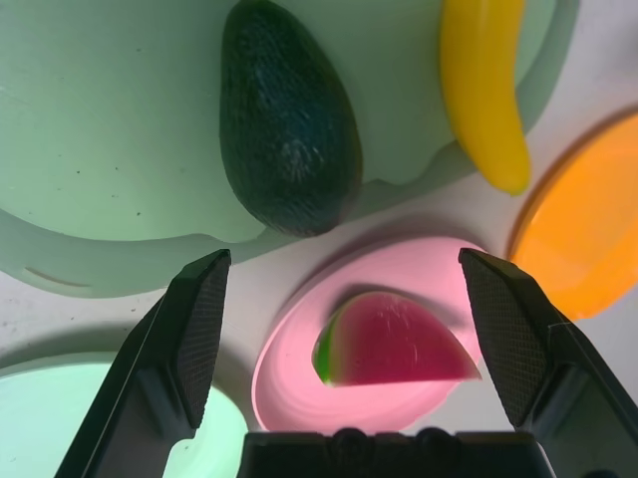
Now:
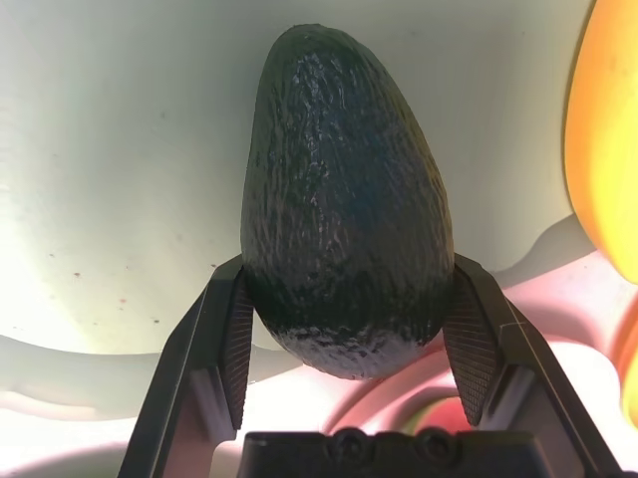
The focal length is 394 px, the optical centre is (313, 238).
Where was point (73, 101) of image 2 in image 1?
[74, 34]
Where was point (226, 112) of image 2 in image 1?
[189, 48]
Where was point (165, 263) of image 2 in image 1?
[145, 166]
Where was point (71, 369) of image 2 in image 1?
[71, 252]
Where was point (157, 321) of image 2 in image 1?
[138, 214]
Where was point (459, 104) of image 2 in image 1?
[362, 49]
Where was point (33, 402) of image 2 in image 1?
[41, 279]
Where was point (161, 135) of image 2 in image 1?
[141, 64]
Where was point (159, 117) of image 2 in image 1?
[139, 49]
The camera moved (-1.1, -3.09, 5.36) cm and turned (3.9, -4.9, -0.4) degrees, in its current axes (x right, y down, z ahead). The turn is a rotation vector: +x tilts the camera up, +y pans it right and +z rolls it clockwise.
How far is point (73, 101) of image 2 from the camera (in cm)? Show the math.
In image 1: (74, 34)
Lens distortion: small
Corrected for the turn = (74, 34) rotated by (-3.9, 4.9, 0.4) degrees = (126, 74)
Shift in x = 126 - 73 = 53 px
Pixels from centre = 126 - 313 = -187 px
Depth = (focal length * move right - pixels from centre * move ahead) / shift = (394 * (-1.1) - (-187) * 5.36) / 53 = (-433.4 - (-1002.32)) / 53 = 568.92 / 53 = 10.7 cm
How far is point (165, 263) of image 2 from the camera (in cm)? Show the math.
In image 1: (145, 166)
Lens distortion: small
Corrected for the turn = (145, 166) rotated by (-3.9, 4.9, 0.4) degrees = (185, 194)
Shift in y = 194 - 263 = -69 px
Pixels from centre = 194 - 238 = -44 px
Depth = (focal length * move down - pixels from centre * move ahead) / shift = (394 * (-3.09) - (-44) * 5.36) / (-69) = (-1217.46 - (-235.84)) / (-69) = -981.62 / (-69) = 14.2 cm
